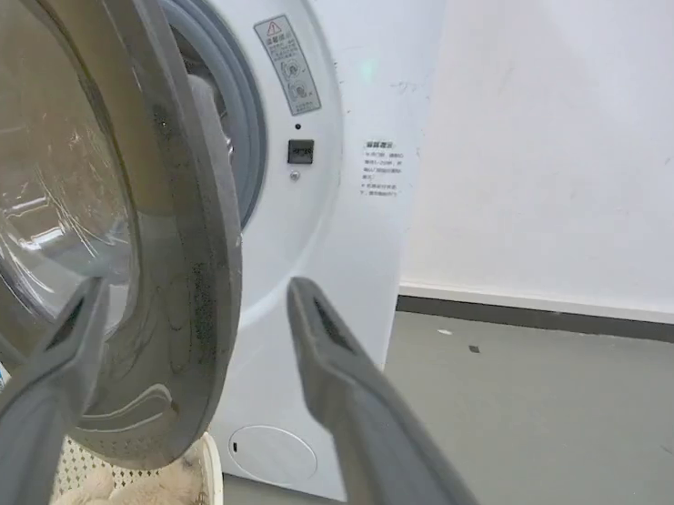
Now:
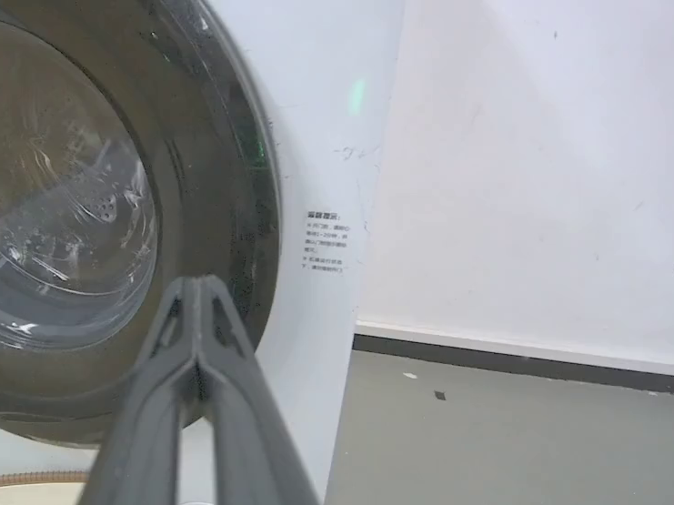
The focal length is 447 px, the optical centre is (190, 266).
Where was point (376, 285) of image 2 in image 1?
[410, 245]
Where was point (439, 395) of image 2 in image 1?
[474, 348]
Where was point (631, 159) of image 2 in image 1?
[660, 115]
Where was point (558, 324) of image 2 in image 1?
[589, 279]
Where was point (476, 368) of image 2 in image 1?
[508, 325]
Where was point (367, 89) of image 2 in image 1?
[421, 30]
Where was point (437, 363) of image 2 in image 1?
[469, 321]
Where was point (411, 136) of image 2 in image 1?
[445, 99]
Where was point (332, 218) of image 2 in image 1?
[388, 147]
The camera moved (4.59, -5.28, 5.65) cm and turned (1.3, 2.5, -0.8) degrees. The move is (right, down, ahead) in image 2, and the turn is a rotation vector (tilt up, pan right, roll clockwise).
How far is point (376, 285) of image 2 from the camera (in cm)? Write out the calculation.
In image 1: (410, 245)
Lens distortion: small
Without the rotation = (410, 245) rotated by (-1.3, -2.5, 0.8) degrees = (386, 258)
Parallax in y = 258 − 285 = -27 px
Pixels from centre = 258 − 266 = -8 px
Depth = (focal length × move down − pixels from centre × move ahead) ÷ parallax = (447 × (-5.28) − (-8) × 5.65) ÷ (-27) = (-2360.16 − (-45.2)) ÷ (-27) = -2314.96 ÷ (-27) = 85.7 cm
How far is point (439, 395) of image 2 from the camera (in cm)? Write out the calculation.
In image 1: (474, 348)
Lens distortion: small
Without the rotation = (474, 348) rotated by (-1.3, -2.5, 0.8) degrees = (447, 360)
Parallax in y = 360 − 395 = -35 px
Pixels from centre = 360 − 266 = 94 px
Depth = (focal length × move down − pixels from centre × move ahead) ÷ parallax = (447 × (-5.28) − 94 × 5.65) ÷ (-35) = (-2360.16 − 531.1) ÷ (-35) = -2891.26 ÷ (-35) = 82.6 cm
